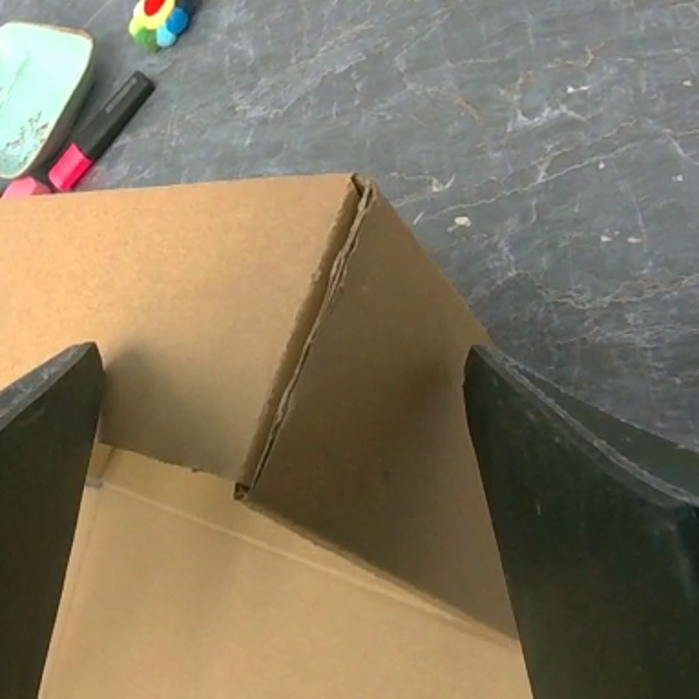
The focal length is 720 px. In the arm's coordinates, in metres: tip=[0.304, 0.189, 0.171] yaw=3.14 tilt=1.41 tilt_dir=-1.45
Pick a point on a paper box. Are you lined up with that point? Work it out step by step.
Paper box: at (283, 338)
Where the gripper would land if it went straight down: (284, 362)
Gap right in the picture: about 0.016 m
Gap up in the picture: about -0.007 m, after correcting for the viewing angle (in raw pixels, the point is above the landing spot)
Picture right, in the arm's axes = (cos(yaw), sin(yaw)) = (cos(3.14), sin(3.14)) = (-1.000, 0.002)
Picture up, in the arm's axes = (-sin(yaw), cos(yaw)) = (-0.002, -1.000)
Move = gap right * picture right + gap up * picture up = 0.016 * (-1.000, 0.002) + (-0.007) * (-0.002, -1.000) = (-0.016, 0.007) m
Target = tip + move = (0.304, 0.189) + (-0.016, 0.007) = (0.288, 0.196) m
Length of the move = sqrt((-0.016)^2 + 0.007^2) = 0.017 m
Lined up (within 0.02 m)? 0.017 < 0.02, so yes
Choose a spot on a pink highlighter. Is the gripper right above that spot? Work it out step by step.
Pink highlighter: at (97, 132)
Where the gripper would land if it went straight down: (284, 362)
Gap right in the picture: about -0.275 m
Gap up in the picture: about 0.285 m
Picture right, in the arm's axes = (cos(yaw), sin(yaw)) = (cos(3.14), sin(3.14)) = (-1.000, 0.002)
Picture up, in the arm's axes = (-sin(yaw), cos(yaw)) = (-0.002, -1.000)
Move = gap right * picture right + gap up * picture up = -0.275 * (-1.000, 0.002) + 0.285 * (-0.002, -1.000) = (0.274, -0.286) m
Target = tip + move = (0.304, 0.189) + (0.274, -0.286) = (0.578, -0.097) m
Length of the move = sqrt(0.274^2 + (-0.286)^2) = 0.396 m
Lined up (within 0.02 m)? 0.396 >= 0.02, so no
